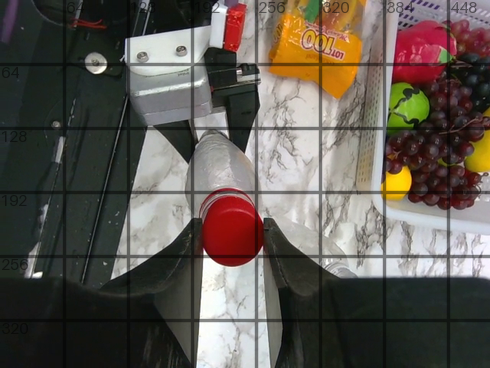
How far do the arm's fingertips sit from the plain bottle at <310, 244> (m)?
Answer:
About 0.190 m.
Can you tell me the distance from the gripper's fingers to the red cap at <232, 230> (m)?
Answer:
About 0.006 m.
